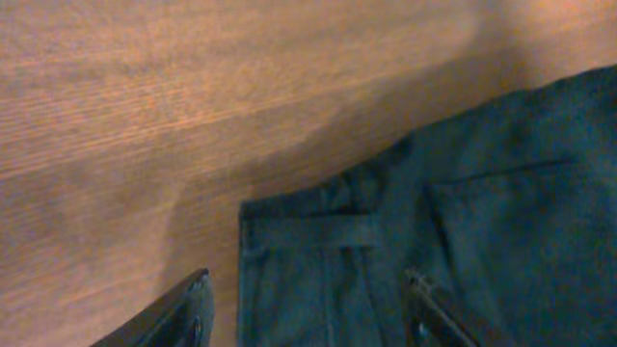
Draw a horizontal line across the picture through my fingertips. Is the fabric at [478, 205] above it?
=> Yes.
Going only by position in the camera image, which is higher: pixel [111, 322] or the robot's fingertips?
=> The robot's fingertips.
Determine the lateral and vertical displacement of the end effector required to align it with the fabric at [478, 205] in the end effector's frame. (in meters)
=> 0.101 meters right, 0.026 meters down.
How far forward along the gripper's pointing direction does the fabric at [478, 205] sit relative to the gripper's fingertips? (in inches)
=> 3.4 inches.
